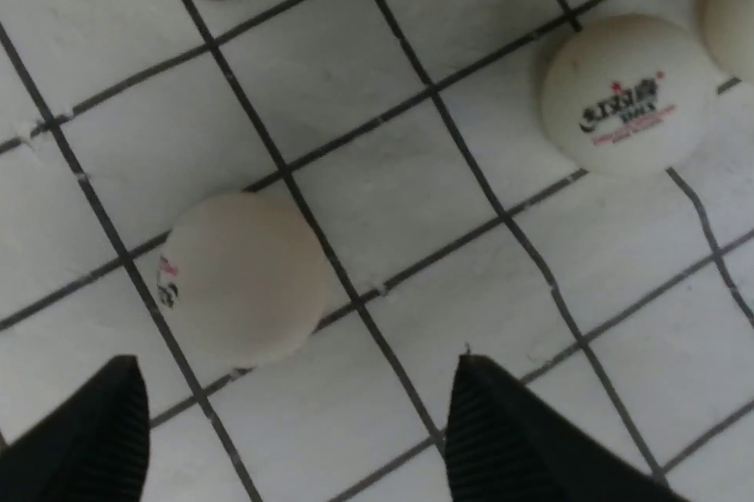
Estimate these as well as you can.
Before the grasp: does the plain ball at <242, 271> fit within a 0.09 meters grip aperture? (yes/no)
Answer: Yes
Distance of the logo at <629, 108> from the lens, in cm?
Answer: ~16.5 centimeters
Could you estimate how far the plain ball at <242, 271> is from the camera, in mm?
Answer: ~150 millimeters
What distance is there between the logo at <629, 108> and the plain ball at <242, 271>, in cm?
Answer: ~9.8 centimeters
